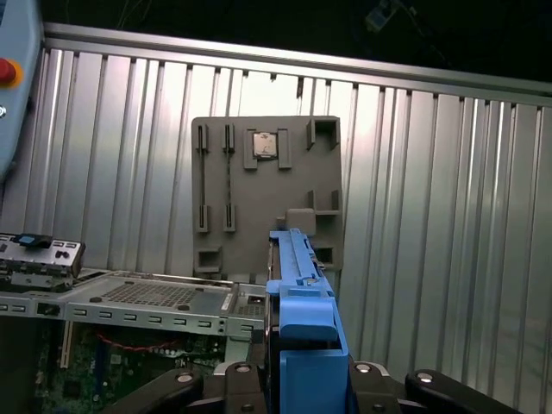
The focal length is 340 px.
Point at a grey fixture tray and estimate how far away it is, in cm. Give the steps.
Pixel: (267, 172)
Edge pixels: (193, 196), (341, 193)
Span in the image = √((341 − 193)² + (196 − 193)²) = 148 px
Actual span ≈ 19.9 cm
Distance from the camera = focal length × actual span / span in the image = 340 × 19.9 / 148 = 45.7 cm
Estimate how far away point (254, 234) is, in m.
0.47
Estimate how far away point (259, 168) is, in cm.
47.3
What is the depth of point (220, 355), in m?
0.45
